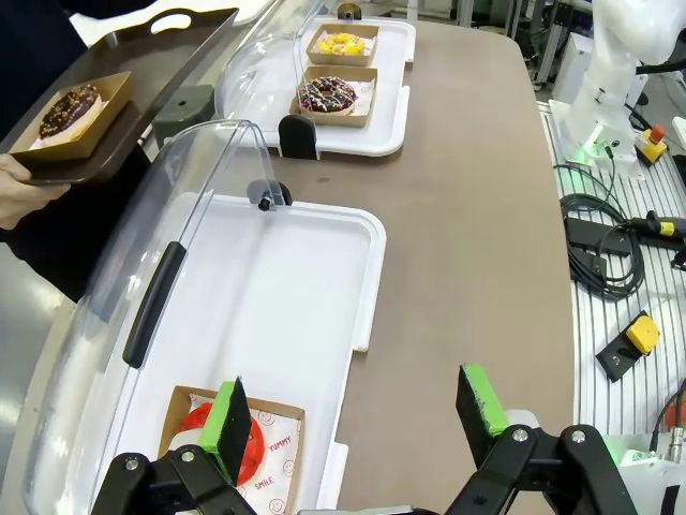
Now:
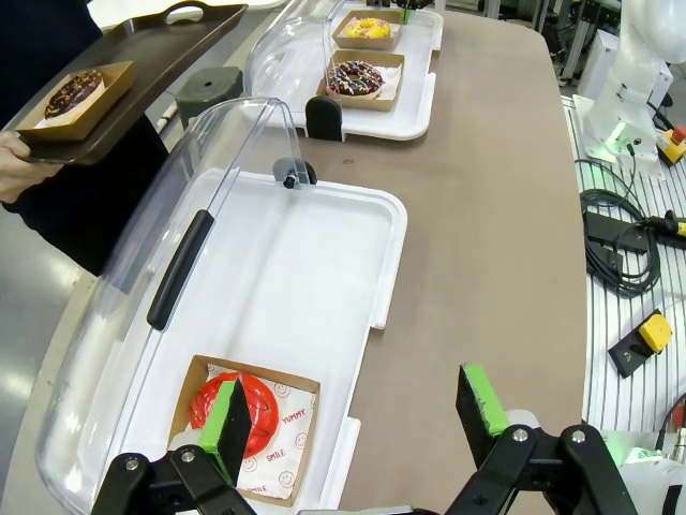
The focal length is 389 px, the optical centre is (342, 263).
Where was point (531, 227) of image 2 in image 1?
[512, 239]
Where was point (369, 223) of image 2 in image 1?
[347, 243]
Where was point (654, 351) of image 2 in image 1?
[642, 353]
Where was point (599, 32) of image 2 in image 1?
[572, 35]
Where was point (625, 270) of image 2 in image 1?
[609, 274]
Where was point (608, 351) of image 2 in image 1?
[596, 356]
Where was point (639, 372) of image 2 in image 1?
[628, 375]
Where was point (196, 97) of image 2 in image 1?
[171, 116]
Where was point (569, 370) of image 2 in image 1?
[558, 381]
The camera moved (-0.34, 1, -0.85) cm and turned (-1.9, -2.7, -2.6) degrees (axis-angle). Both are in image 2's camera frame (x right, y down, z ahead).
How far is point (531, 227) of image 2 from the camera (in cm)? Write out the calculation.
Match in image 1: (512, 239)
Lens distortion: too large to triangulate
Depth ≈ 48.6 cm
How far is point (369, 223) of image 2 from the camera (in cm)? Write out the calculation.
Match in image 1: (347, 243)
Lens distortion: small
With the camera's turn undone = (347, 243) rotated by (1.9, 2.7, 2.6) degrees = (367, 231)
Disparity in y = 231 − 223 = 8 px, too small to triangulate
Depth ≈ 49.2 cm
